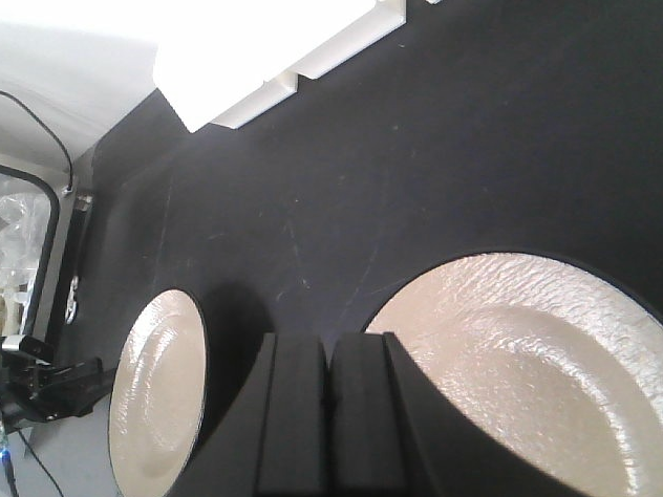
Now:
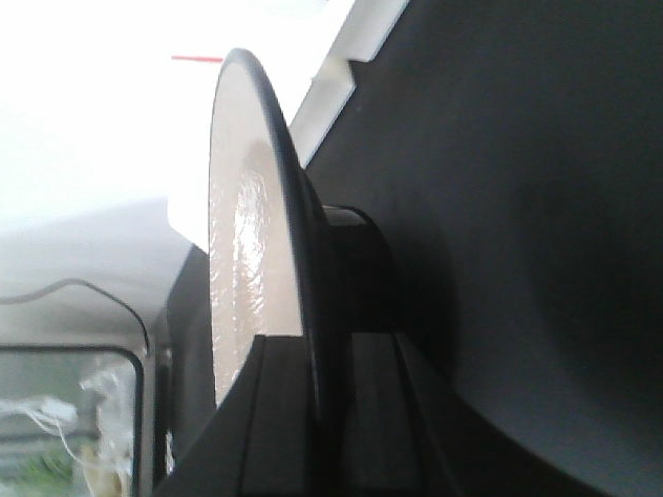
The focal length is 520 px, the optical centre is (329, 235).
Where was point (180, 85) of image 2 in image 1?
out of view
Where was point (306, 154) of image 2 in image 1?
[326, 68]
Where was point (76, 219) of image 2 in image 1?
[26, 29]
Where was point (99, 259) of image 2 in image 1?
[35, 78]
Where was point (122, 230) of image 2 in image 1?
[73, 57]
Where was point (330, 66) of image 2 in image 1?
out of view
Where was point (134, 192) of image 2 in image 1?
[103, 23]
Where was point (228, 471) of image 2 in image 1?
on the gripper
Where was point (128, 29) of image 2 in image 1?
out of view
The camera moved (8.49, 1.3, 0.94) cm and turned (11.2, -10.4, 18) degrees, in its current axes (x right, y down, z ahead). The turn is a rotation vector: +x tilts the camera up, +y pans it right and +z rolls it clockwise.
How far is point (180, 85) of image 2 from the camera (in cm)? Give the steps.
Same point in image 1: out of view, so can't triangulate
Depth by eye ≈ 73.4 cm
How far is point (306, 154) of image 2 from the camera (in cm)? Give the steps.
Same point in image 1: (326, 68)
Lens distortion: small
Without the rotation = (326, 68) rotated by (-11.2, 10.4, -18) degrees = (384, 167)
Parallax in x = 384 - 306 = 78 px
Pixels from centre = 384 - 329 = 55 px
Depth = (focal length * move right - pixels from centre * move ahead) / parallax = (520 * 8.49 - 55 * 0.94) / 78 = (4414.8 - 51.7) / 78 = 4363.1 / 78 = 55.9 cm
